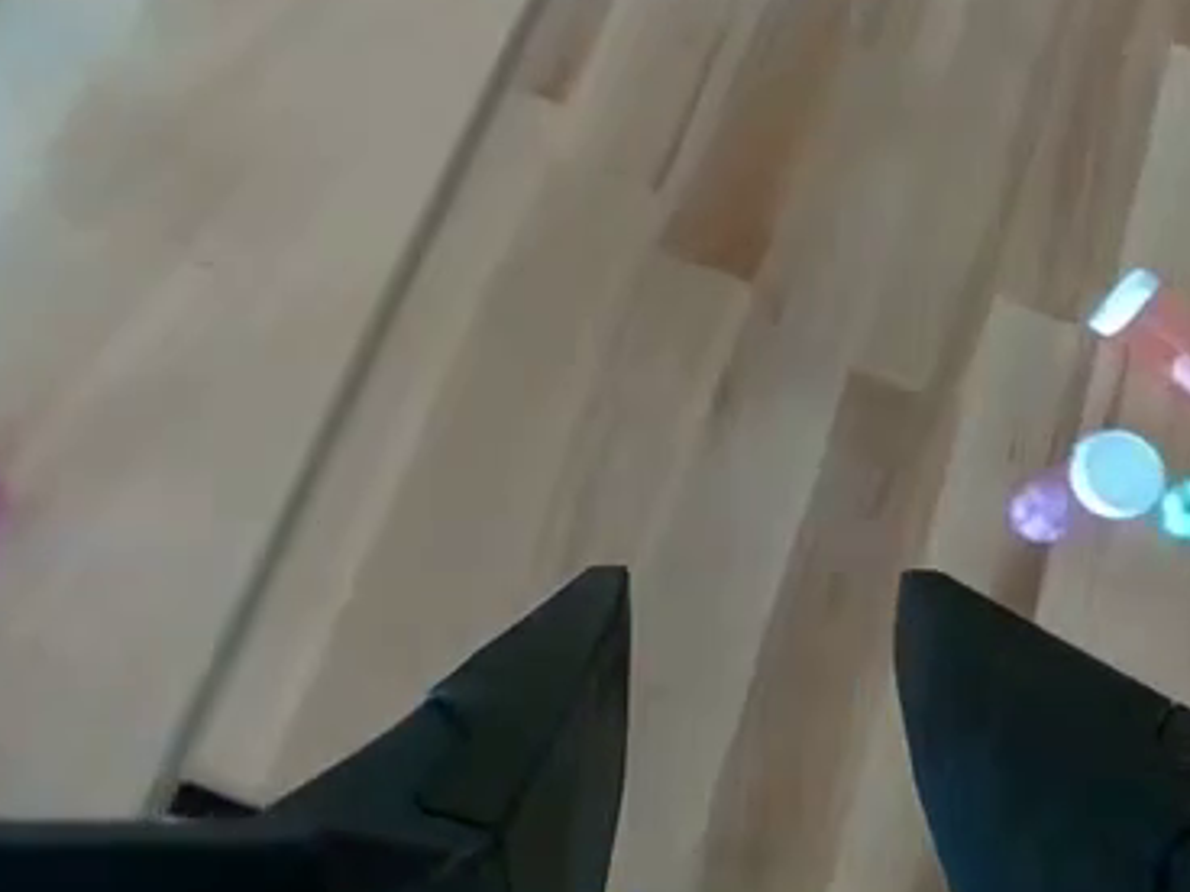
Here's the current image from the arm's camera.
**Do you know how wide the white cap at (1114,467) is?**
29 millimetres

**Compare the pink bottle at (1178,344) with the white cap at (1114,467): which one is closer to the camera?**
The white cap

